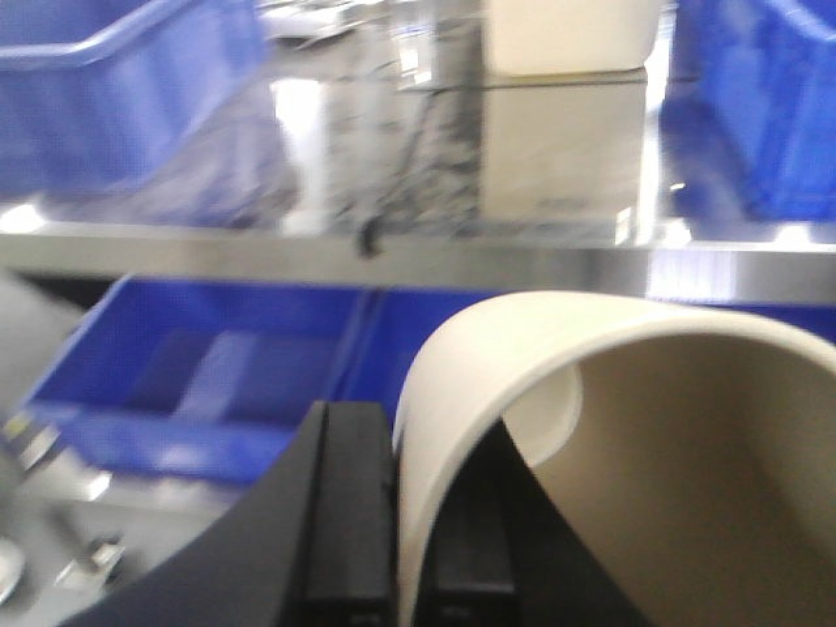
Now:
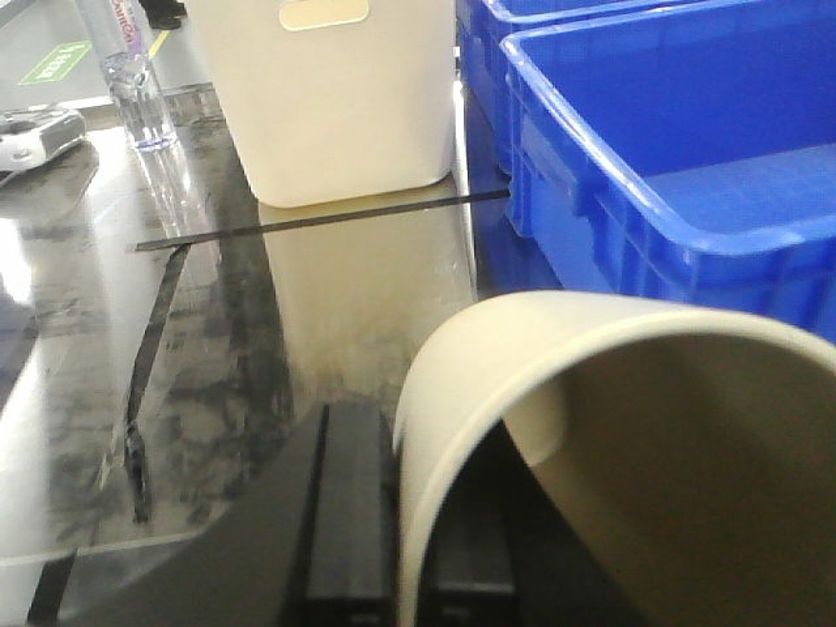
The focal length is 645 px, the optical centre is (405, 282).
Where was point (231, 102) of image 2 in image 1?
out of view
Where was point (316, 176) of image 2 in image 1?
[545, 50]
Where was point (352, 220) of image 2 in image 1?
[566, 86]
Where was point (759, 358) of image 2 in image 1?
on the gripper
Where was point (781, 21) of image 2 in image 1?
out of view
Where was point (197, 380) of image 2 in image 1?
[451, 160]
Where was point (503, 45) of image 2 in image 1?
out of view
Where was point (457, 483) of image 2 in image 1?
on the gripper
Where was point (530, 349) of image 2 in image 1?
on the gripper
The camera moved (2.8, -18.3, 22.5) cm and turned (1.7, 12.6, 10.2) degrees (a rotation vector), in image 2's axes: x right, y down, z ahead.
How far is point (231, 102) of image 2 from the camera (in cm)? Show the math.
In image 1: out of view, so can't triangulate
Depth ≈ 59.6 cm
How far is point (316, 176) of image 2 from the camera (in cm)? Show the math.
In image 1: (545, 50)
Lens distortion: small
With the camera's turn undone = (545, 50) rotated by (-1.7, -12.6, -10.2) degrees = (361, 67)
Shift in y = 67 - 176 = -109 px
Pixels from centre = 67 - 282 = -215 px
Depth = (focal length * move down - pixels from centre * move ahead) / shift = (645 * (-18.3) - (-215) * 22.5) / (-109) = (-11803.5 - (-4837.5)) / (-109) = -6966 / (-109) = 63.9 cm
